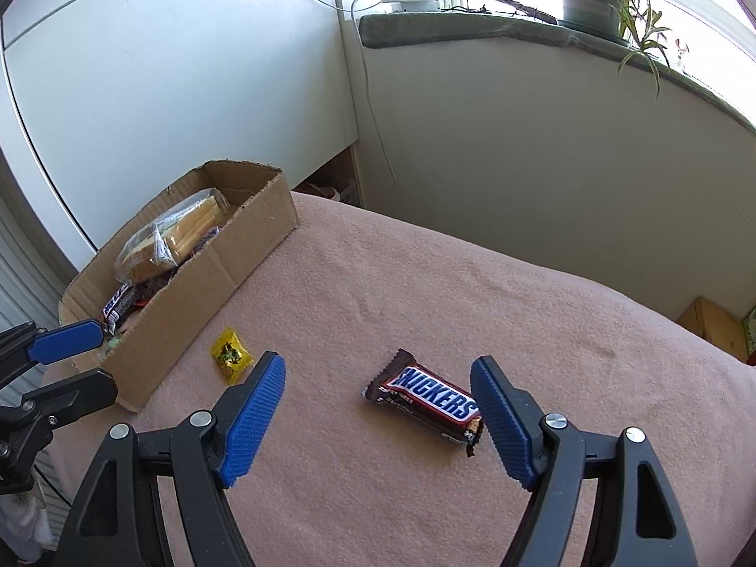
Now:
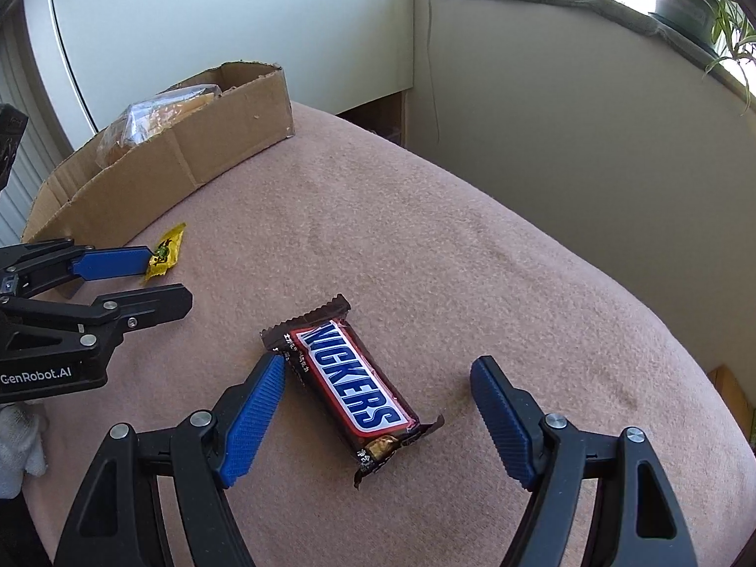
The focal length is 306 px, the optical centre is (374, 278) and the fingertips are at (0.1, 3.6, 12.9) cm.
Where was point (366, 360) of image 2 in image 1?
[443, 381]
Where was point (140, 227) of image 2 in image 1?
[194, 334]
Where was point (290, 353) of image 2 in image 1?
[391, 397]
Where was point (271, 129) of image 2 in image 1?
[283, 224]
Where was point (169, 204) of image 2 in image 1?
[215, 308]
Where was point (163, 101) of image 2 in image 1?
[179, 214]
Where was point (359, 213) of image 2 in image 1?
[389, 284]
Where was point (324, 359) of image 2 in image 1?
[420, 391]
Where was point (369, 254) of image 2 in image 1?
[410, 313]
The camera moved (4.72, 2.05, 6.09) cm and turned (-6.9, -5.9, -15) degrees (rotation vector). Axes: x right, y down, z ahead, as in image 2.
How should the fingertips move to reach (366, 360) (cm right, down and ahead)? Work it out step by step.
In image 1: (443, 381)
Lens distortion: small
Without the rotation = (443, 381) rotated by (6.9, 5.9, 15) degrees = (449, 362)
Parallax in x = 449 - 366 = 83 px
Pixels from centre = 449 - 374 = 75 px
Depth = (focal length * move right - pixels from centre * move ahead) / parallax = (306 * 4.72 - 75 * 6.09) / 83 = (1444.32 - 456.75) / 83 = 987.57 / 83 = 11.9 cm
Right of the camera = (x - centre x) * depth / focal length = (366 - 374) * 11.9 / 306 = -0.3 cm
Down from the camera = (y - centre y) * depth / focal length = (360 - 278) * 11.9 / 306 = 3.2 cm
From the fingertips = (right, down, depth) - fingertips = (-0.3, 3.2, 11.9) - (0.1, 3.6, 12.9) = (-0.4, -0.4, -1.0) cm
Would the fingertips close on that exact spot? yes
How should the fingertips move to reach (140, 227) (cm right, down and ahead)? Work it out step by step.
In image 1: (194, 334)
Lens distortion: too large to triangulate
Depth by eye ≈ 18.0 cm
Right of the camera ≈ -17.8 cm
Down from the camera ≈ -3.9 cm
From the fingertips = (right, down, depth) - fingertips = (-17.8, -3.9, 18.0) - (0.1, 3.6, 12.9) = (-17.9, -7.5, 5.1) cm
Would the fingertips close on that exact spot? no
